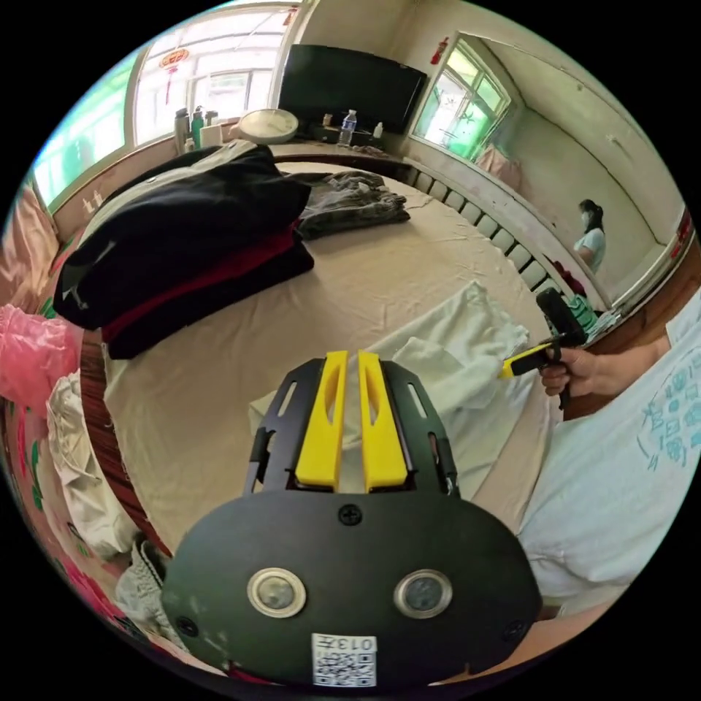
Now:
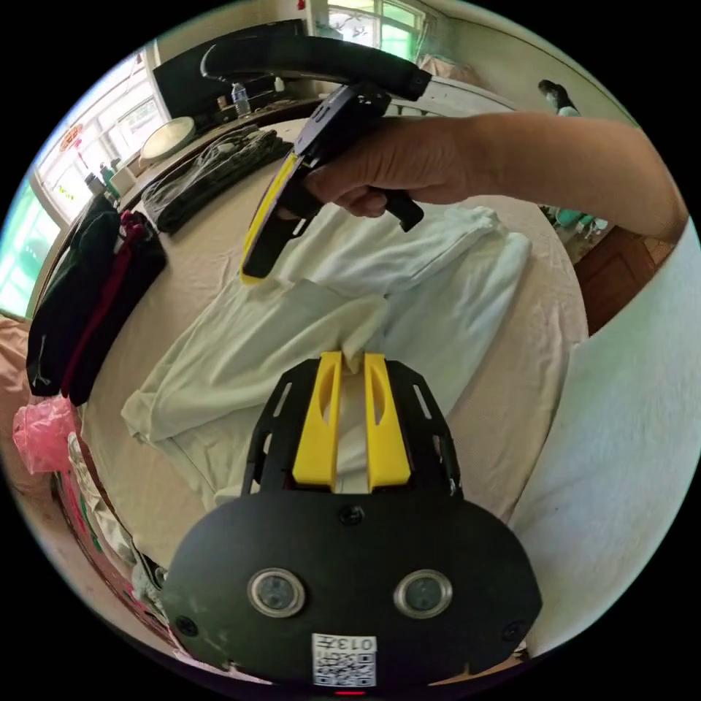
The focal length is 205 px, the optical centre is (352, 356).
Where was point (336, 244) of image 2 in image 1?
[458, 331]
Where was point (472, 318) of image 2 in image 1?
[515, 397]
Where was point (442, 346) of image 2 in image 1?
[504, 409]
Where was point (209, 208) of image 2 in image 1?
[346, 238]
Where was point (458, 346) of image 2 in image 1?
[509, 411]
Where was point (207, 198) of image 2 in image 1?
[346, 227]
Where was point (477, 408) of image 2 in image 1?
[513, 445]
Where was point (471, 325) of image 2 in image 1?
[514, 401]
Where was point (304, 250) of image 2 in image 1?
[442, 328]
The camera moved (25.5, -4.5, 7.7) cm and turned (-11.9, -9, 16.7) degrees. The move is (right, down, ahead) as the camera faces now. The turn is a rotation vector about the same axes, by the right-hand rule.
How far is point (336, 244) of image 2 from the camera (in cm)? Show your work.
Match in image 1: (458, 331)
Lens distortion: too large to triangulate
Depth by eye ≈ 24.3 cm
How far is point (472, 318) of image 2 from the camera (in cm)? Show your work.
Match in image 1: (515, 397)
Lens distortion: too large to triangulate
Depth by eye ≈ 21.2 cm
